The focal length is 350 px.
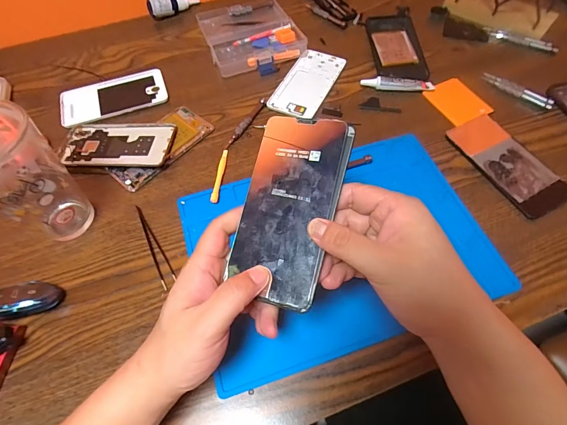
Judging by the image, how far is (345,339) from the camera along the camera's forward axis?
1.116ft

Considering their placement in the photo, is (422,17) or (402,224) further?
(422,17)

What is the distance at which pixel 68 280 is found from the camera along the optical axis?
378 millimetres

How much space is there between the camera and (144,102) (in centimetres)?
51.8

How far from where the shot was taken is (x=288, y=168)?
0.281m

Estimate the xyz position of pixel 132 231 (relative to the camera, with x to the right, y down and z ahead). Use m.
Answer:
(-0.179, 0.022, 0.408)

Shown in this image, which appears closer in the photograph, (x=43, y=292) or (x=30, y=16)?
(x=43, y=292)

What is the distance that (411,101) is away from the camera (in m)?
0.503

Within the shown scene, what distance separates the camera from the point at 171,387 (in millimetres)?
236

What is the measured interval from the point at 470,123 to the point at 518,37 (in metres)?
0.226

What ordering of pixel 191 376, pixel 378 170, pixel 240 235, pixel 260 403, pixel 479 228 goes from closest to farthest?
pixel 191 376
pixel 240 235
pixel 260 403
pixel 479 228
pixel 378 170

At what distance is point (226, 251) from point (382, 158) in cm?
26.3

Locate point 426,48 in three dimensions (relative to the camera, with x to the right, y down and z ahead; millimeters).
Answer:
(235, -269, 566)

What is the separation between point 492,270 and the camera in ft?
1.215

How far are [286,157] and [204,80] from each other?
328mm

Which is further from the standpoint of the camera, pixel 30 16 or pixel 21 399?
pixel 30 16

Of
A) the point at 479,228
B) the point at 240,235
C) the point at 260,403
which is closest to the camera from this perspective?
the point at 240,235

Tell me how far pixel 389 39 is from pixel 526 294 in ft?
1.413

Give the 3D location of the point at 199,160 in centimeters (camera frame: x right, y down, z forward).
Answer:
(-11.1, -6.9, 45.9)

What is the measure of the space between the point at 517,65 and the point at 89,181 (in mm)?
645

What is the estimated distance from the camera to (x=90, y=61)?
1.868ft

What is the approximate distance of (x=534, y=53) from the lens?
54.6 cm

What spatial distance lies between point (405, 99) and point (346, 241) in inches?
13.97
